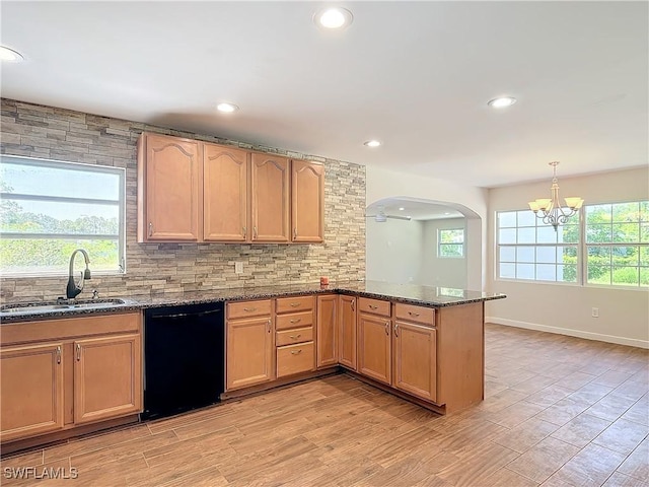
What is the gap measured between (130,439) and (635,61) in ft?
13.2

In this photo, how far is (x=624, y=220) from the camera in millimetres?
5266

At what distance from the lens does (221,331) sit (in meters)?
3.11

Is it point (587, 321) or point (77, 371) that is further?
point (587, 321)

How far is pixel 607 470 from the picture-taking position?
2.21 m

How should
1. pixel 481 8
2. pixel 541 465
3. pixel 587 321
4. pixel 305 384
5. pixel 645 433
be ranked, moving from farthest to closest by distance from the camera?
pixel 587 321 → pixel 305 384 → pixel 645 433 → pixel 541 465 → pixel 481 8

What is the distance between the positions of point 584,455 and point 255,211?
10.3 ft

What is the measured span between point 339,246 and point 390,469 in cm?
282

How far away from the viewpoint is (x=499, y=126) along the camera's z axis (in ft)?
10.9

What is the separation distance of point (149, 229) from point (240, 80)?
1.44 metres

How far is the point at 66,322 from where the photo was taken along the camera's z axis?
2465mm

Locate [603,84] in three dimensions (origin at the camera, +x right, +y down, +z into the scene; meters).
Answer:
(1.89, -1.07, 2.49)

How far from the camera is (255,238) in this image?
3.61 meters

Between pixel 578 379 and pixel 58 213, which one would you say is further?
pixel 578 379

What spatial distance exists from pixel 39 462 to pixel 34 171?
2086 mm

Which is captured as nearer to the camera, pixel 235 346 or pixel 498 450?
pixel 498 450

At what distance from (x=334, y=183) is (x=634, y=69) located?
2.97m

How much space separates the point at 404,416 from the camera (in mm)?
2914

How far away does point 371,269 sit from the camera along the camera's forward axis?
391 inches

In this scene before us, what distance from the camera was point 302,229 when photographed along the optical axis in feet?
13.0

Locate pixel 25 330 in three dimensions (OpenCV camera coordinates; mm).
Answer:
(-1892, 549, 2334)

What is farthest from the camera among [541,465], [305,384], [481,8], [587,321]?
[587,321]

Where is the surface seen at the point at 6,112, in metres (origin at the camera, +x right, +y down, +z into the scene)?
(-2.38, -0.98, 2.76)
